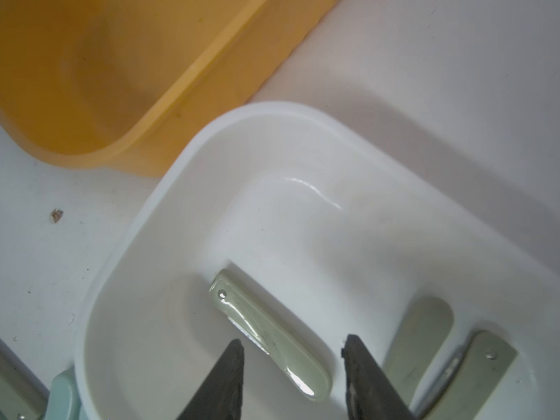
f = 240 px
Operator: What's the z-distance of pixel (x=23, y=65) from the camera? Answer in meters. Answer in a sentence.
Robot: The range from the camera to pixel (x=23, y=65) is 0.158 meters.
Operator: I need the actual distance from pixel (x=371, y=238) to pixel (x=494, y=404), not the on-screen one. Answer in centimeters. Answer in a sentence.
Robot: Taking depth into account, pixel (x=371, y=238) and pixel (x=494, y=404) are 11.2 centimeters apart.
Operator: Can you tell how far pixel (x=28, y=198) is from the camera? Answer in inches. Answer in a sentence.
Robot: Relative to the camera, pixel (x=28, y=198) sits at a depth of 7.3 inches.
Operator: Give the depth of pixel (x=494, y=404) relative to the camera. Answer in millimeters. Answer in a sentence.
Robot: The range from the camera to pixel (x=494, y=404) is 141 millimeters.
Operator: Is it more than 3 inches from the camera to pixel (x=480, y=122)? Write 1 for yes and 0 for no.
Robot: 1
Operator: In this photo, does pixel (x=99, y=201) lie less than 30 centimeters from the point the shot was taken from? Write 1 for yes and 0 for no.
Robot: 1
